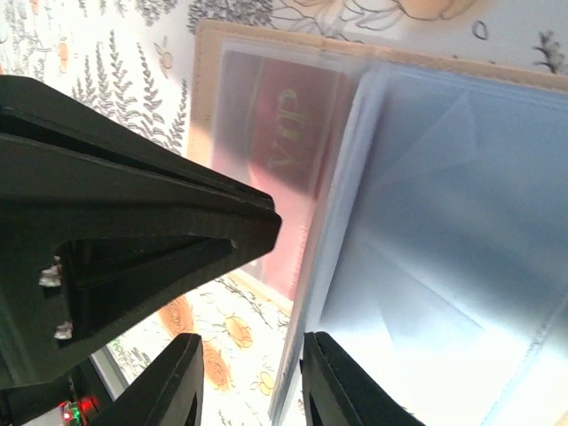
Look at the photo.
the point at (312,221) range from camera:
0.137 m
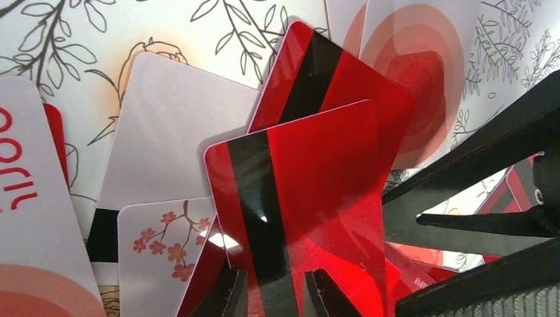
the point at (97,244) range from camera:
0.076 m
